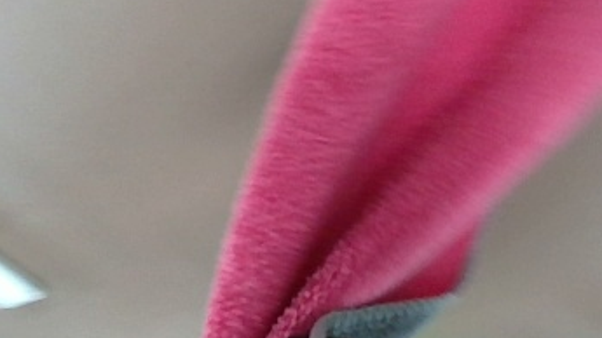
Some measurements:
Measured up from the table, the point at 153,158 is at 0 in.
